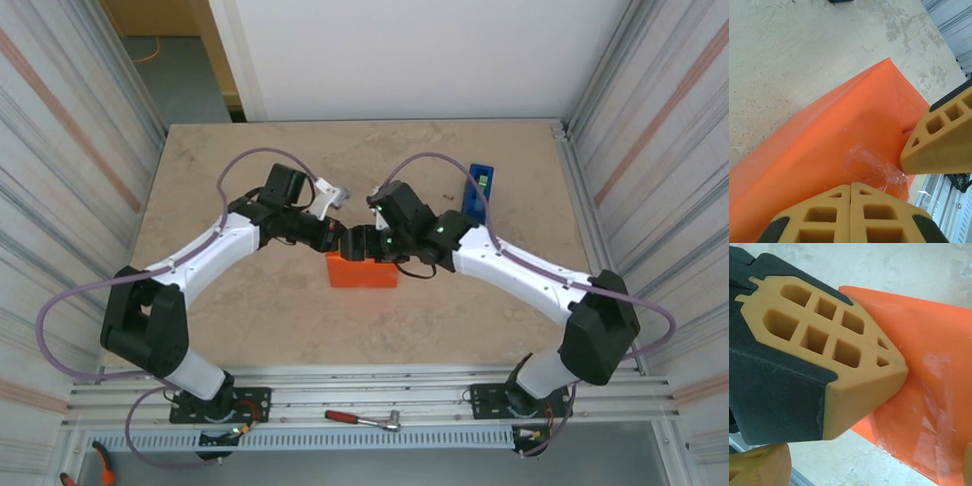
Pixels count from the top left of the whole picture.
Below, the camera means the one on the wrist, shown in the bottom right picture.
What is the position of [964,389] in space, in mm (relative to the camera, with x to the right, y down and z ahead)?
(43, 9, 92)

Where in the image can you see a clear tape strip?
(936,403)

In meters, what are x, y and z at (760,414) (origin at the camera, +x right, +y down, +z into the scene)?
(-0.029, 0.016, 0.087)

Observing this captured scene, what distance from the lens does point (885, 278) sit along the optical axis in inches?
11.60

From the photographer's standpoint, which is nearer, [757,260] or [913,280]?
[757,260]

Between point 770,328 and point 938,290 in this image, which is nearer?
point 770,328

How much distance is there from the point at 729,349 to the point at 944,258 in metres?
0.245

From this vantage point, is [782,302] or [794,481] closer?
[782,302]

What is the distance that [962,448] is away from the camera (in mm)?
94

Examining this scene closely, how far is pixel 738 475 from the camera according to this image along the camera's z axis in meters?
0.072

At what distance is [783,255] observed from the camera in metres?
0.415

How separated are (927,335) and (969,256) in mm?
185

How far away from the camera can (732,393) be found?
81mm

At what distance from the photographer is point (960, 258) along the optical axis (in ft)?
0.791

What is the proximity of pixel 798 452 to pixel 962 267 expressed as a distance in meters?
0.318

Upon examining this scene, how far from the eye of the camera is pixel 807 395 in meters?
0.078

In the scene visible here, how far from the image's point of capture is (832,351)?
0.286 ft

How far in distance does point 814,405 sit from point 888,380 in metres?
0.029
